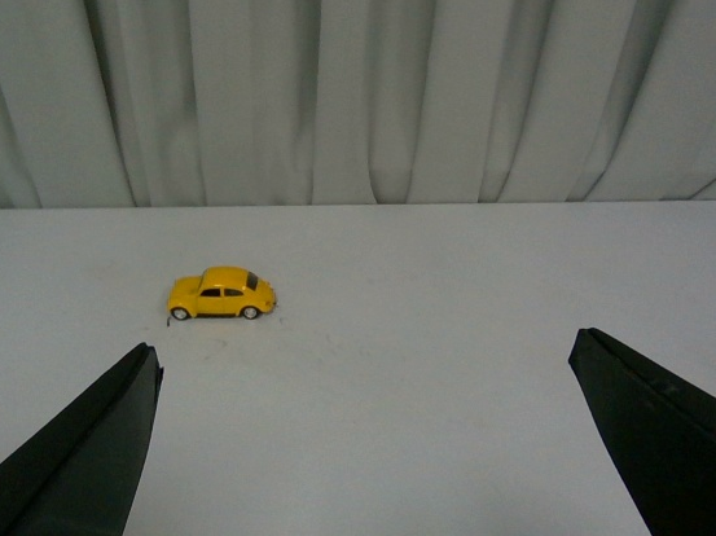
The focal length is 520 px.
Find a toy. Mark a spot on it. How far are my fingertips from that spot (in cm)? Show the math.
Where the fingertips would meet: pixel (342, 347), depth ≈ 10.0 cm
Toy: pixel (228, 290), depth ≈ 47.0 cm
Forward = object depth - fingertip depth = 47.0 - 10.0 = 37.0 cm
Right of the fingertips ≈ -7.5 cm
Down from the fingertips ≈ 3.1 cm
Total distance = sqrt(forward^2 + right^2 + down^2) = sqrt(37.0^2 + (-7.5)^2 + 3.1^2) = 37.9 cm
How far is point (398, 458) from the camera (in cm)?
36.5
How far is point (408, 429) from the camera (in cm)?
38.8
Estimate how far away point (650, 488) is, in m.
0.081
